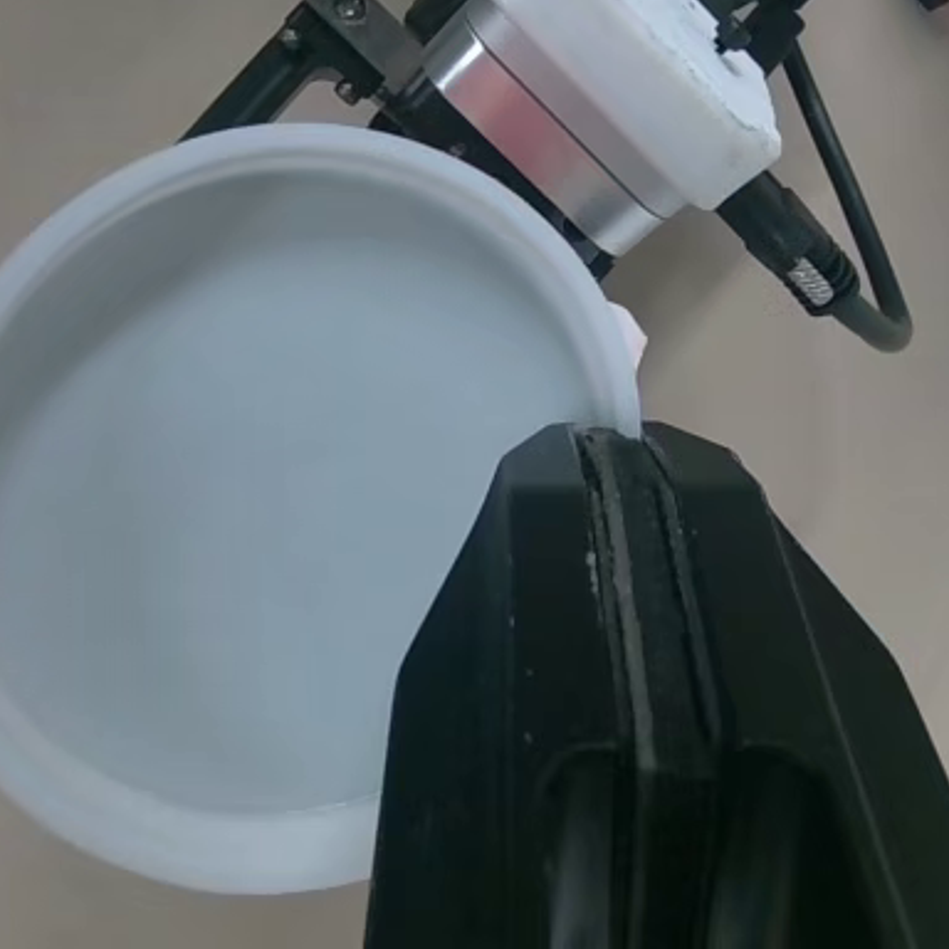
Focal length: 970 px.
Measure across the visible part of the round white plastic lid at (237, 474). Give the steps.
Actual span ≈ 7.2 cm
Endpoints: (32, 812), (434, 151)
Span in the image = √((434 − 32)² + (812 − 151)²) = 774 px
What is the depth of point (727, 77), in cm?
13.6
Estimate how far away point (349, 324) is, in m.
0.105
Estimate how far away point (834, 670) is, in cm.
6.3
